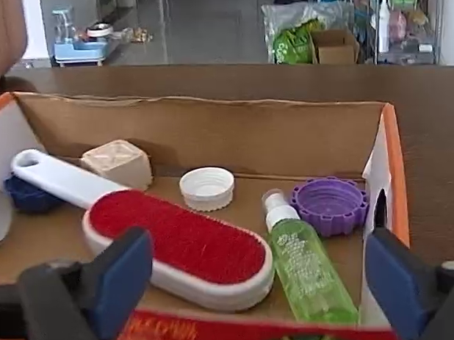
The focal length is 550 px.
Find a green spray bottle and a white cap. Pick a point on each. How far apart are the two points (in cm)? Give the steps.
Green spray bottle: pixel (307, 267), depth ≈ 29.2 cm
White cap: pixel (208, 188), depth ≈ 39.6 cm
Offset in the image plane ≈ 7.0 cm
Depth offset = 39.6 - 29.2 = 10.4 cm
Total distance = √(offset in the image plane² + depth offset²) = √(7.0² + 10.4²) = 12.5 cm
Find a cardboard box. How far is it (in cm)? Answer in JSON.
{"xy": [388, 146], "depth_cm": 34.3}
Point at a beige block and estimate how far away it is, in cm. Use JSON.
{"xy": [117, 162], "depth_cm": 40.1}
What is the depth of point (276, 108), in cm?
40.8
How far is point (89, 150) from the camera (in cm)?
41.8
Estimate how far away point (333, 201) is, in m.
0.368
